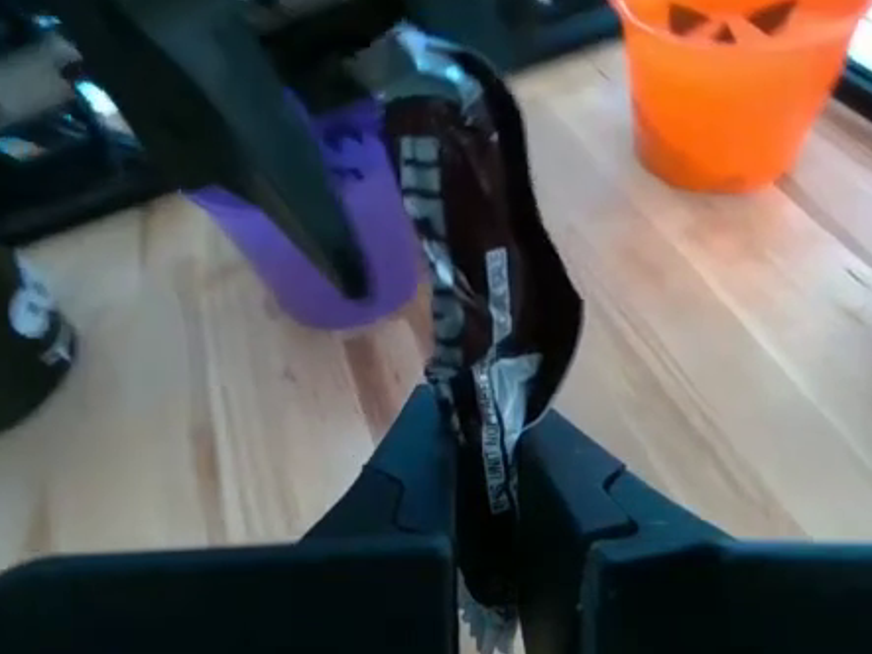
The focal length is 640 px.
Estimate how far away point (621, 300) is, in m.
0.395
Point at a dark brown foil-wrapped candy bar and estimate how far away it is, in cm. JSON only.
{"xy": [506, 306], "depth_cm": 8.4}
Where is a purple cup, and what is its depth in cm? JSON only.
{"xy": [313, 304], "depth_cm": 39.8}
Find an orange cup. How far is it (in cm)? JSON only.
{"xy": [739, 22], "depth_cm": 45.7}
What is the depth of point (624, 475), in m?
0.074
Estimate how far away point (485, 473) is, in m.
0.085
